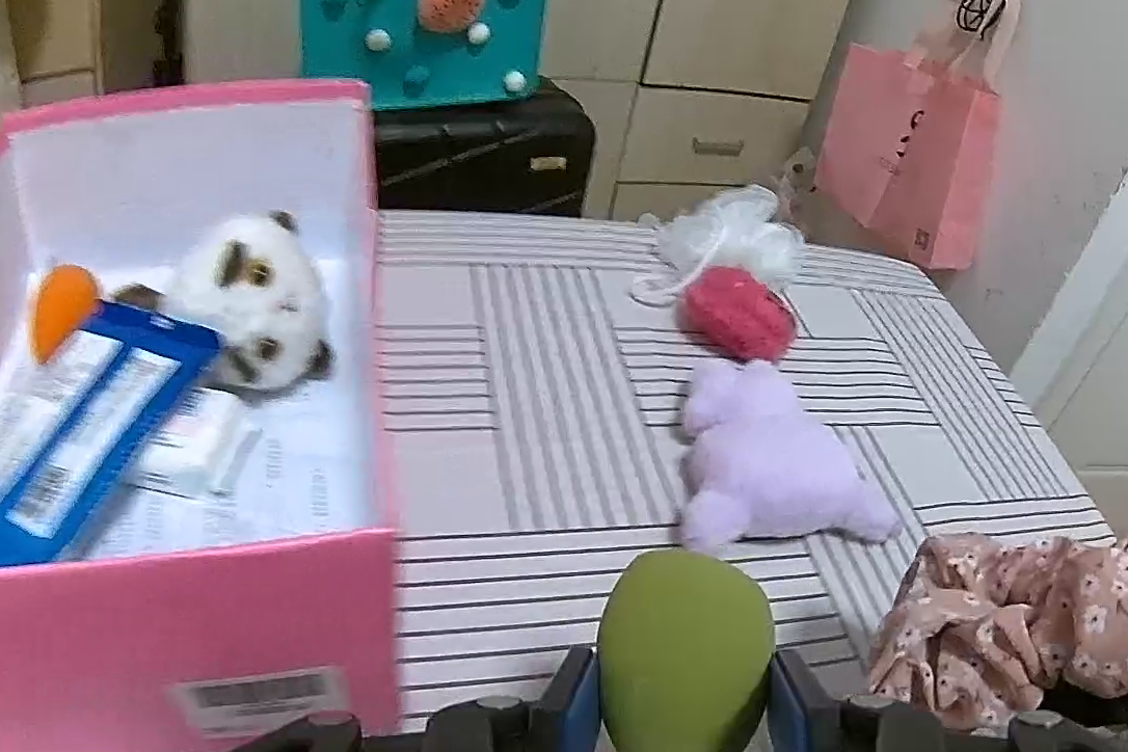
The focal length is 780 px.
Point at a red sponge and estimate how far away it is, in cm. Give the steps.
Pixel: (736, 315)
Opposite edges: (690, 282), (785, 352)
Apparent size = √((785 - 690)² + (352 - 282)²) = 118 px
True size ≈ 6.3 cm
Depth = focal length · true size / apparent size = 780 · 6.3 / 118 = 41.6 cm
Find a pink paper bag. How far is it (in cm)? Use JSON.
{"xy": [908, 149], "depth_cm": 99.0}
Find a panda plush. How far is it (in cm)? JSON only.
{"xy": [259, 299], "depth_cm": 27.0}
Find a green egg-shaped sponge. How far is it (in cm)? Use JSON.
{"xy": [685, 673], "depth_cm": 14.7}
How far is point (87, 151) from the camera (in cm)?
27.9
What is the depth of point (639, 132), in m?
1.204
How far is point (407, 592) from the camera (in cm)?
27.4
